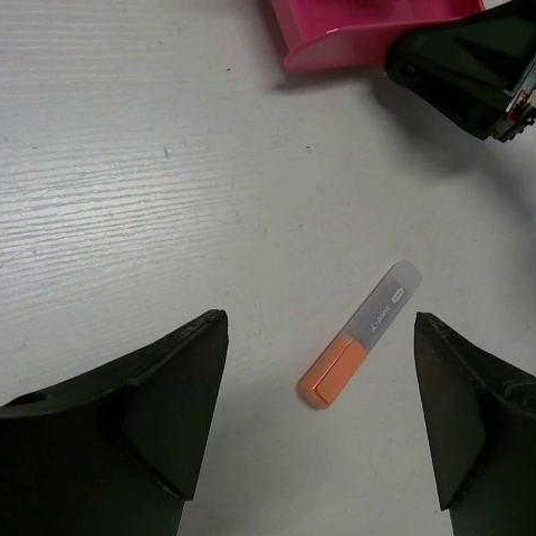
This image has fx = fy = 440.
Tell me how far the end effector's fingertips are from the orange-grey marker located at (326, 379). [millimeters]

126

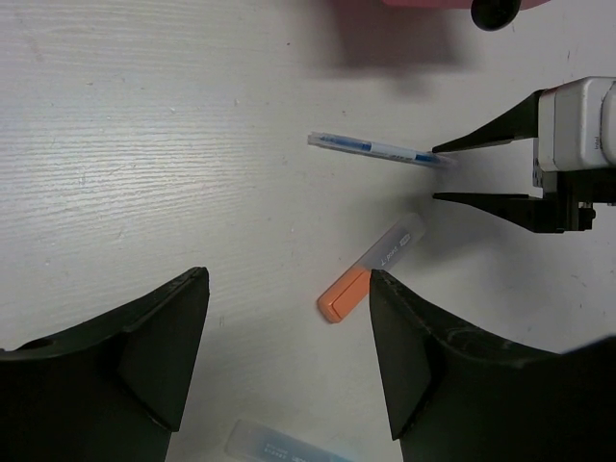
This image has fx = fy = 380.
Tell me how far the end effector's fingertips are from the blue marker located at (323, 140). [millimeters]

174

